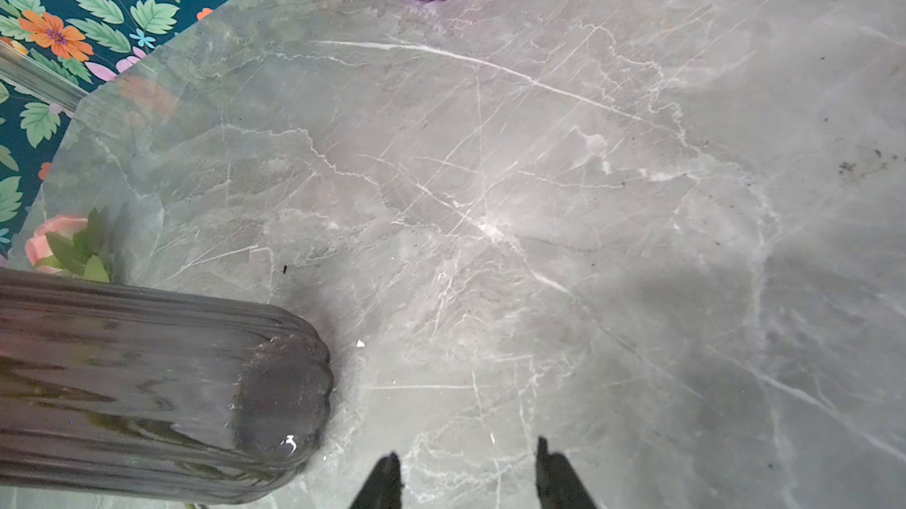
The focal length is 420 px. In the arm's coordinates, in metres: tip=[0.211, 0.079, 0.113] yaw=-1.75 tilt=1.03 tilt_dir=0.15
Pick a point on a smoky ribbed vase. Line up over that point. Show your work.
Smoky ribbed vase: pixel (100, 386)
Going straight down, the gripper lands at: (583, 470)
Error right in the image ≈ -0.172 m
Error up in the image ≈ 0.030 m
Image right, in the arm's axes = (cos(yaw), sin(yaw)) = (cos(-1.75), sin(-1.75)) = (-0.178, -0.984)
Image up, in the arm's axes = (-sin(yaw), cos(yaw)) = (0.984, -0.178)
Move = error right × image right + error up × image up = -0.172 × (-0.178, -0.984) + 0.030 × (0.984, -0.178) = (0.060, 0.164) m
Target = tip + move = (0.211, 0.079) + (0.060, 0.164) = (0.271, 0.243) m
Distance to move = √(0.060² + 0.164²) = 0.175 m
Lined up to begin with (within 0.02 m)? 0.175 ≥ 0.02, so no
